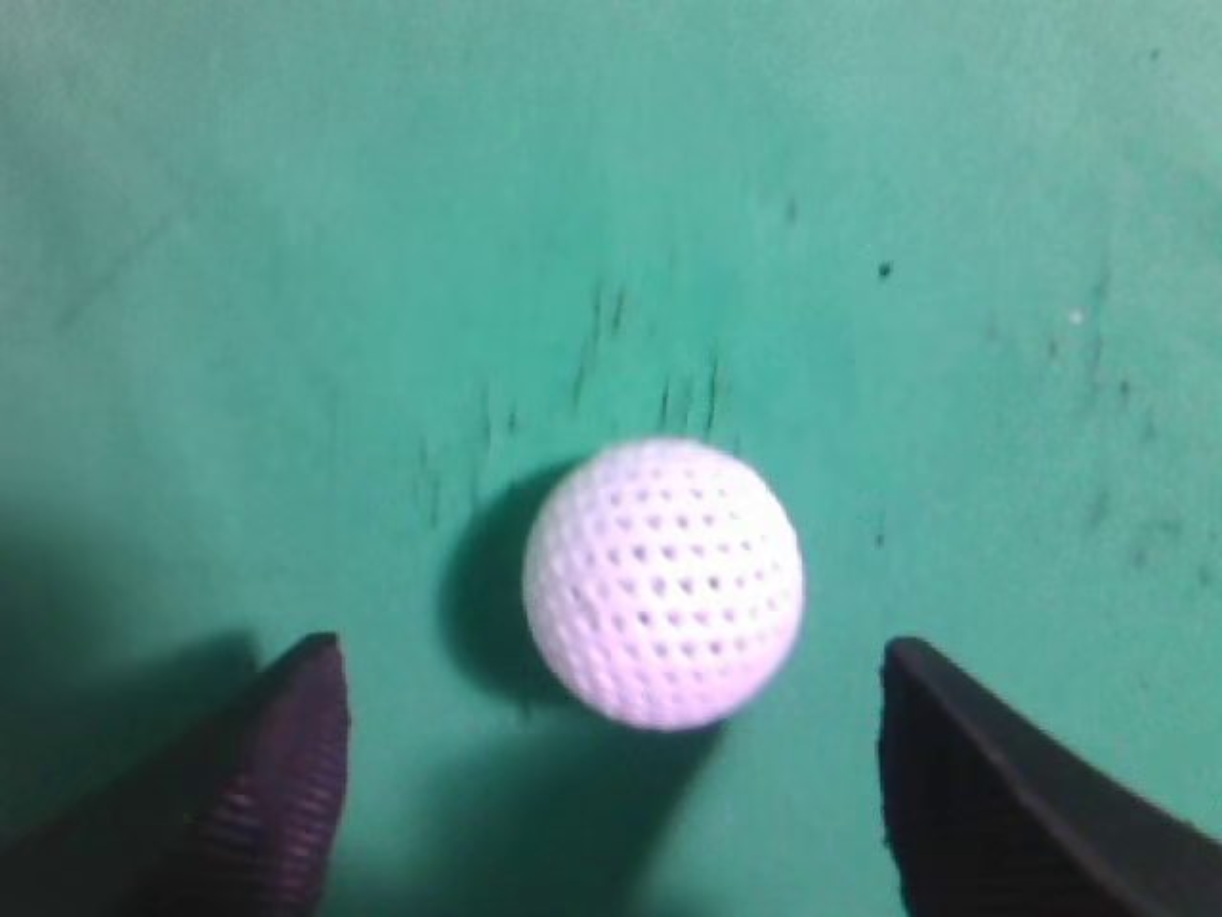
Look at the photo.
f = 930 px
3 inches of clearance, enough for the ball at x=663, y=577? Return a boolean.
True
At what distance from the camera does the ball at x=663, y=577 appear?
Around 0.129 meters.
